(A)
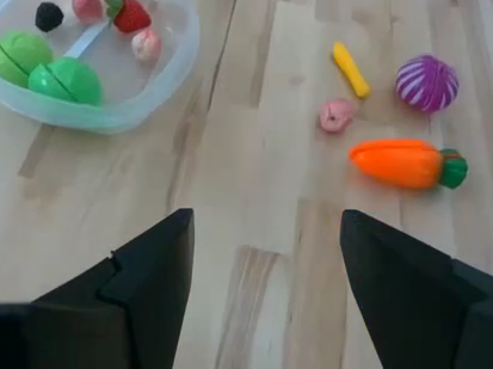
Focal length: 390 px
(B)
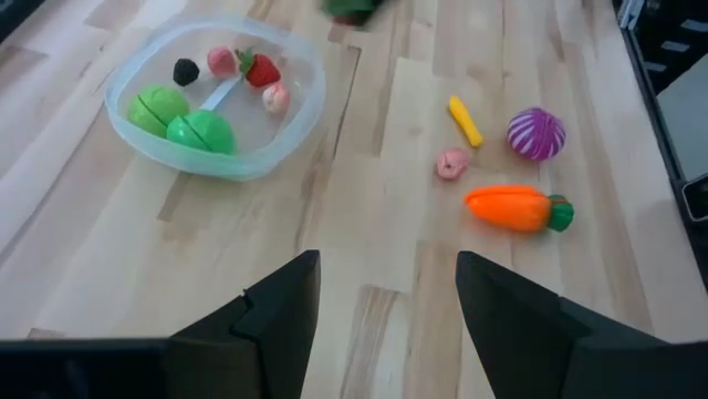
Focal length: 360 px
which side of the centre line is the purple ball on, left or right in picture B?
right
